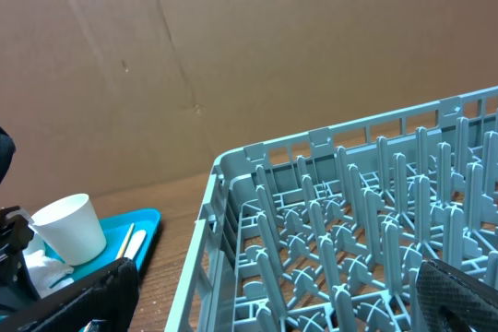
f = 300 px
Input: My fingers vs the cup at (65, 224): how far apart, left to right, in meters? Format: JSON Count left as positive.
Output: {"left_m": 0.282}
